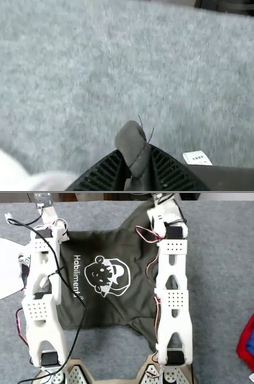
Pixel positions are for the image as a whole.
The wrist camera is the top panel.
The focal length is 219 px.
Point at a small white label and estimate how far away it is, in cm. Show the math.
Position in the image: (195, 157)
Edge pixels: (182, 157), (208, 158)
Size in pixels = √((208 - 182)² + (158 - 157)²) = 26 px
Actual size ≈ 2.2 cm
Distance from the camera = focal length · actual size / size in pixels = 219 · 2.2 / 26 = 18.5 cm
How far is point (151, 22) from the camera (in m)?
0.230
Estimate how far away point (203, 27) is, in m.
0.229
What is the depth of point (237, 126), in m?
0.202
